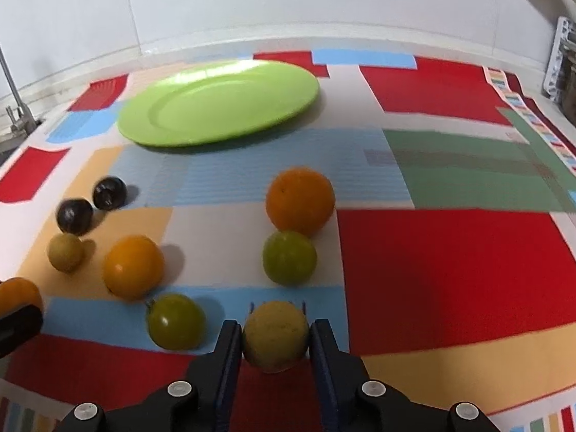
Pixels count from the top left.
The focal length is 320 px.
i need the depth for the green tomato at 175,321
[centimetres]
Looks like 13.5 centimetres.

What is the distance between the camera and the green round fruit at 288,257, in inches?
Roughly 6.1 inches from the viewpoint.

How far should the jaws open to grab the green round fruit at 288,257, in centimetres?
I'd estimate 2.8 centimetres.

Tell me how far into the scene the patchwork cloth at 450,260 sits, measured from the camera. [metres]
Estimated at 0.171 metres.

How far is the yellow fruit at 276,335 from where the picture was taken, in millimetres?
It's 110 millimetres away.

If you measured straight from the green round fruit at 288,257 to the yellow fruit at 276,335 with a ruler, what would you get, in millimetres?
Estimated: 53 millimetres.

